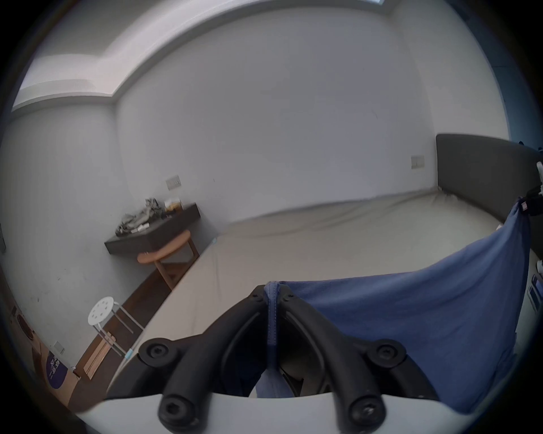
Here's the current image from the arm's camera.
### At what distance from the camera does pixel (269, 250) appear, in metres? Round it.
~0.83 m

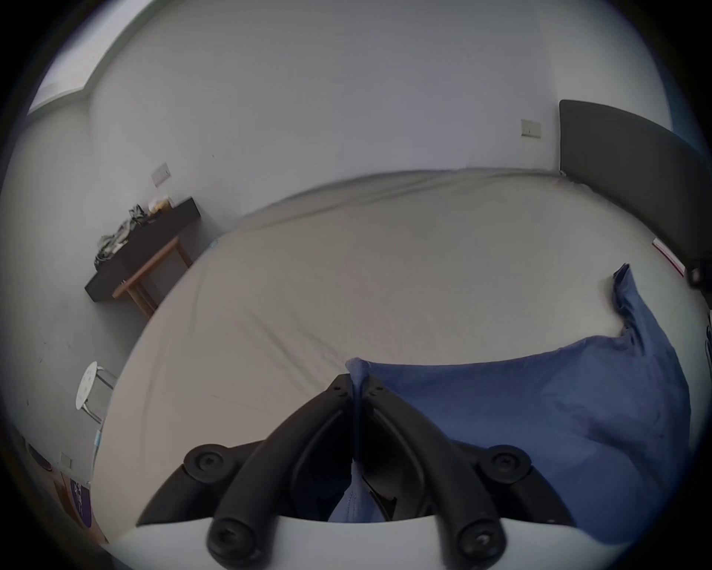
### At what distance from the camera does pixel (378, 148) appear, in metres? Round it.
~0.87 m

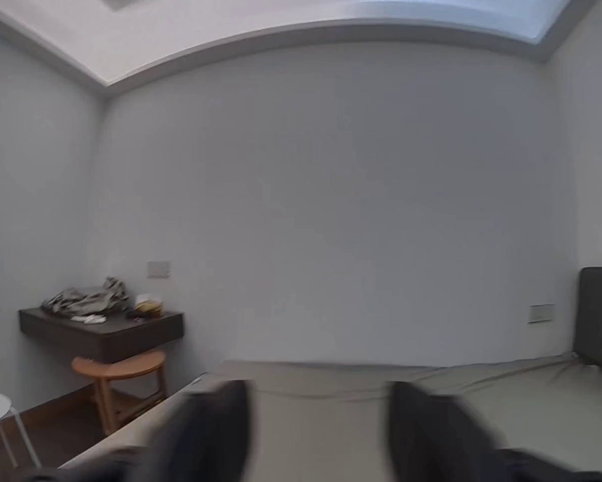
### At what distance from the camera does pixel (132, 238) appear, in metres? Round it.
~1.68 m

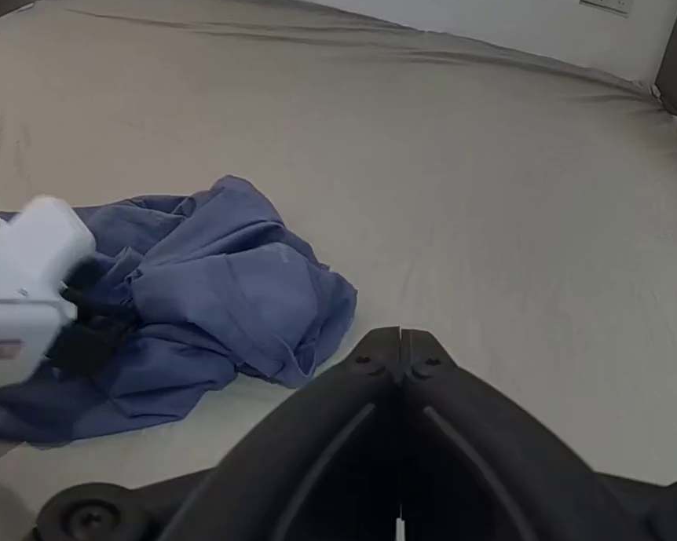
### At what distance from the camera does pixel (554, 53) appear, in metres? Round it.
~1.15 m

